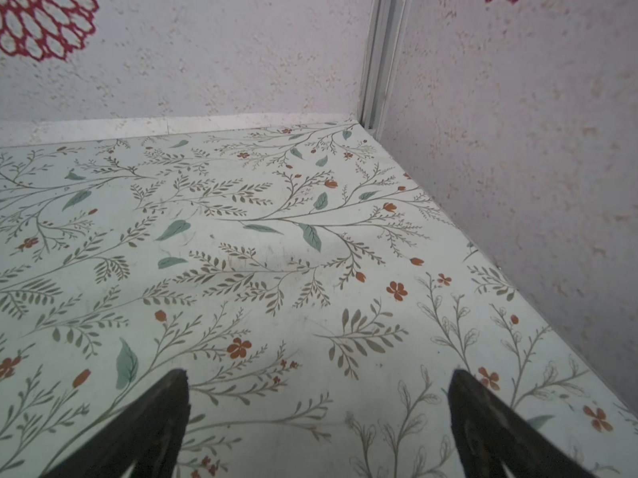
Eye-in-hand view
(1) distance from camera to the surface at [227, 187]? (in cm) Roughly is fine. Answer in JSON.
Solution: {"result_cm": 31}
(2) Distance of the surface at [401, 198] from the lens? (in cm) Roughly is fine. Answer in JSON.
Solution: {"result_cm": 31}
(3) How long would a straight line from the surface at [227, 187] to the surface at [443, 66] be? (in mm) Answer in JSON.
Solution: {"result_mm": 305}
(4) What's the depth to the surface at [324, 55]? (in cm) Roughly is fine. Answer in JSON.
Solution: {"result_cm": 43}
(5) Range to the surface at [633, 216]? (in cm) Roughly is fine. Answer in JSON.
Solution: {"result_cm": 20}
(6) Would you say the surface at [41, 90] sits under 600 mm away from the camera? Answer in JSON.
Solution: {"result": true}
